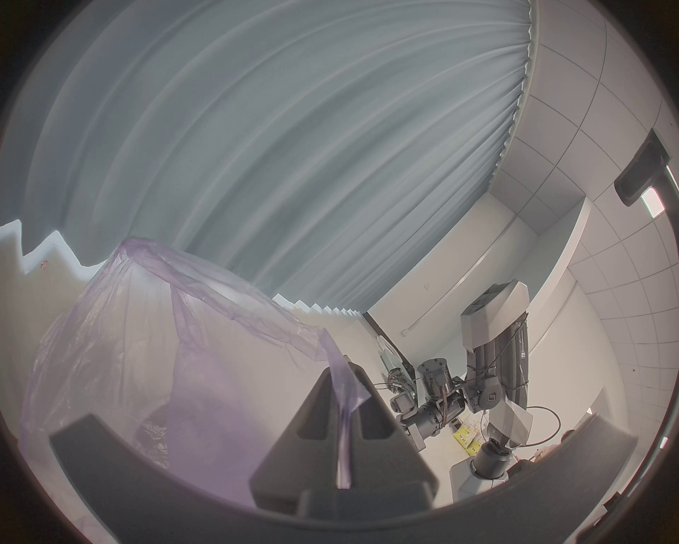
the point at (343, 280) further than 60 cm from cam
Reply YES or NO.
YES

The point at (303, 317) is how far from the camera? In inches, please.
roughly 45.3 in

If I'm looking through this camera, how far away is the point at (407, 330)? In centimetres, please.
roughly 226.8 cm

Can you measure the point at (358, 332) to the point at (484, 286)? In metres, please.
roughly 1.789 m

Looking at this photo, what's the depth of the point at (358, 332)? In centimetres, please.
roughly 178.0 cm

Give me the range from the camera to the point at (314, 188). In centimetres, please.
roughly 58.8 cm

